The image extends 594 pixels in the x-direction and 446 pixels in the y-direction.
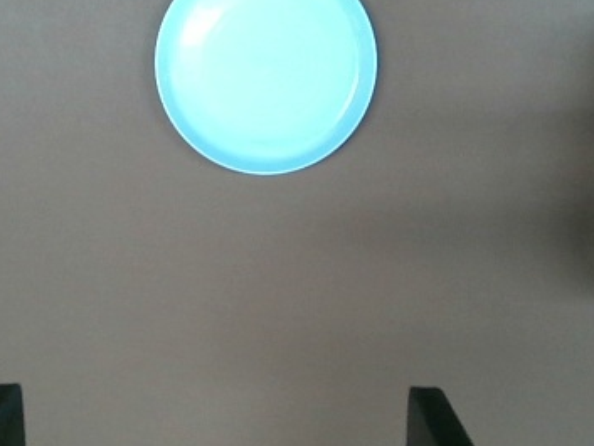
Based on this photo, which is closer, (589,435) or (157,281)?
(157,281)

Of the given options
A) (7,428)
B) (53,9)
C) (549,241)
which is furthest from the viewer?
(549,241)

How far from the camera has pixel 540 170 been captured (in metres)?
0.584

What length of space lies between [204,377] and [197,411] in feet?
0.118

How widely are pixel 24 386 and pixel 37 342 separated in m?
0.049

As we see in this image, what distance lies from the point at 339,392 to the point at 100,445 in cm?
24.0

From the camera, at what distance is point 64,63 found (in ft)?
1.799

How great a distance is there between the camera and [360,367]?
24.71 inches

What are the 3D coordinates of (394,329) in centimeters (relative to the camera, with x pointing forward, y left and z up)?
(61.9, -8.9, -9.7)

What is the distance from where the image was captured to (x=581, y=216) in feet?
1.953

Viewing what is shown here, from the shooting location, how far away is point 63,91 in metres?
0.555

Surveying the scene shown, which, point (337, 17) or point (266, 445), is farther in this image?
point (266, 445)

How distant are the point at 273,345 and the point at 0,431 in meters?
0.489

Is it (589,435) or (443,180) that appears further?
(589,435)

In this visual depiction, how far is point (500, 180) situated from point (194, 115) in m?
0.275

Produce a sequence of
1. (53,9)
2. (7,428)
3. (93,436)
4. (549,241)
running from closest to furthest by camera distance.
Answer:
(7,428)
(53,9)
(549,241)
(93,436)

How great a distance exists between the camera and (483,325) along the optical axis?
0.620 m

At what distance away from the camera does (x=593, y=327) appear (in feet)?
2.042

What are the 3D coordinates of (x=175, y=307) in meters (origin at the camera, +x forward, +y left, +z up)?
(0.608, 0.113, -0.078)

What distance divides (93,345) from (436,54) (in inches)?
16.17

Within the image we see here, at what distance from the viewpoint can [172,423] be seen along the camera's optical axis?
638 millimetres

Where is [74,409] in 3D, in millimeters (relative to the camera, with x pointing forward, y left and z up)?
(633, 216, -181)

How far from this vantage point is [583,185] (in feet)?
1.929
